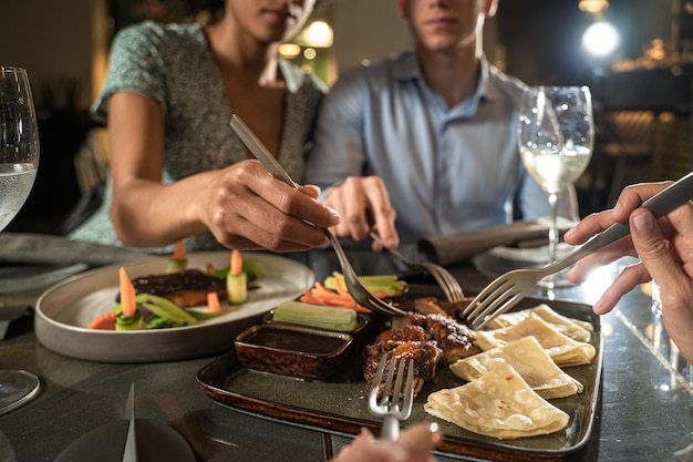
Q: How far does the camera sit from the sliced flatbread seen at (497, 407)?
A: 0.671 meters
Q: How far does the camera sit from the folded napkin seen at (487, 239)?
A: 1.088 meters
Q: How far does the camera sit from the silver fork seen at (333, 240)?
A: 0.808 meters
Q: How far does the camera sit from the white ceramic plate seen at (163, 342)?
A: 0.769 meters
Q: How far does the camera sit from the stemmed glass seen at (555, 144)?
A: 0.990 meters
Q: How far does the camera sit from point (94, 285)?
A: 0.934 meters
